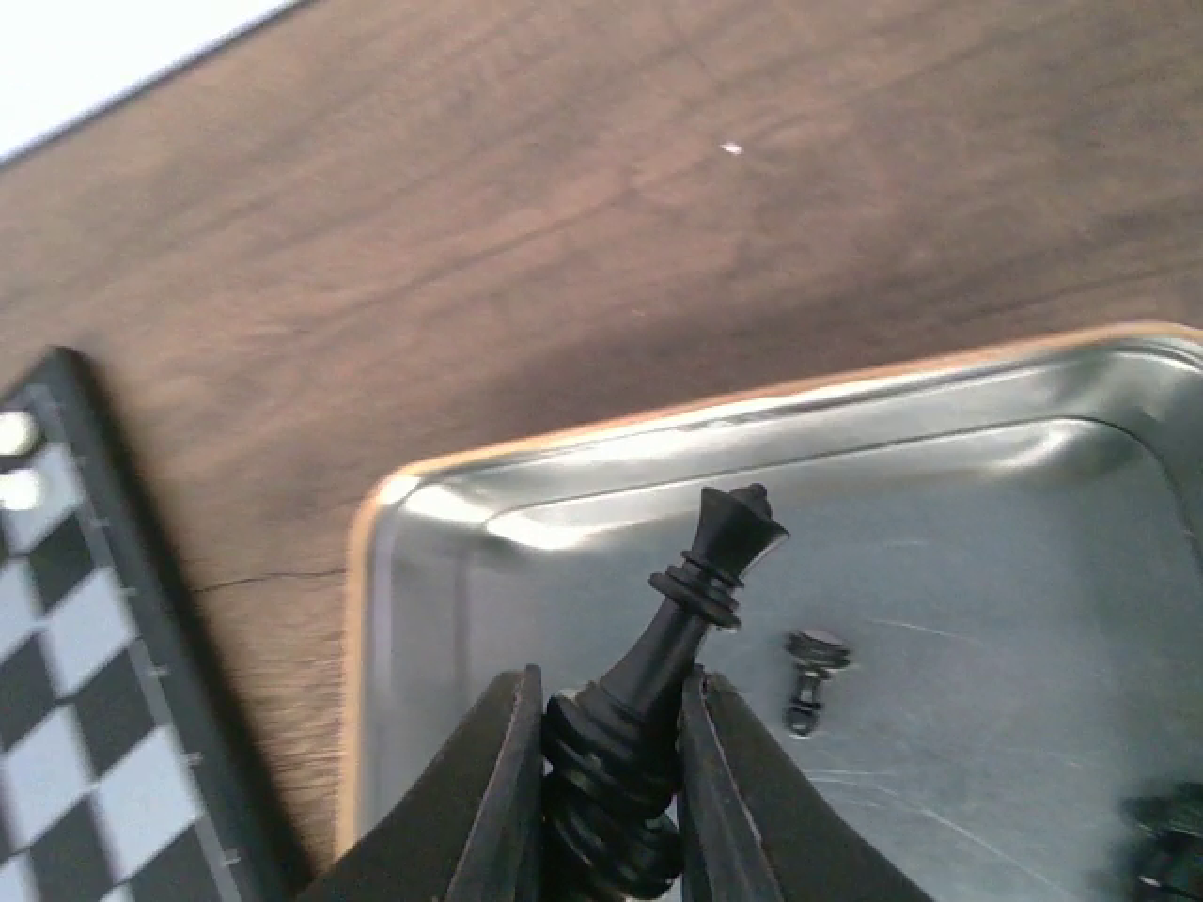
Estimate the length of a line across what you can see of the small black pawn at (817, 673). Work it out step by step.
Real size ≈ 2.1 cm
Edge pixels: (817, 634), (817, 724)
Apparent size = 724 − 634 = 90 px
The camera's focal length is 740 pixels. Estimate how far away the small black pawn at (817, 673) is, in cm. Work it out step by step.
Distance from the camera = focal length × real size ÷ apparent size = 740 × 2.1 ÷ 90 = 17.3 cm
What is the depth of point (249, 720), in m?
0.233
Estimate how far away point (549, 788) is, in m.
0.062
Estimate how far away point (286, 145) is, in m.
0.311
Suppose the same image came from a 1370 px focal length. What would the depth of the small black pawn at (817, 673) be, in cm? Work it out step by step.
Distance from the camera = focal length × real size ÷ apparent size = 1370 × 2.1 ÷ 90 = 32.0 cm
